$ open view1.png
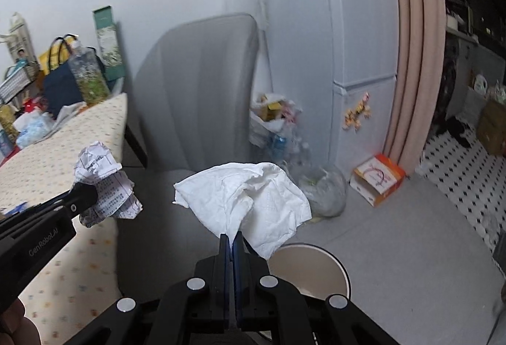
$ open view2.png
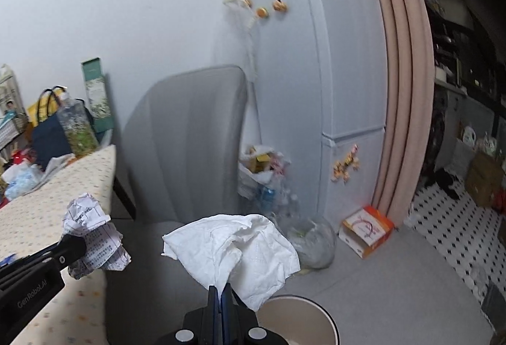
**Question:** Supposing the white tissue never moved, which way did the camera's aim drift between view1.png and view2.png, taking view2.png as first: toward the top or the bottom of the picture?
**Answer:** the bottom

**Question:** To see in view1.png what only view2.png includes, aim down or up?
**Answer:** up

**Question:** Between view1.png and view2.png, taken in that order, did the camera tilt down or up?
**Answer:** up

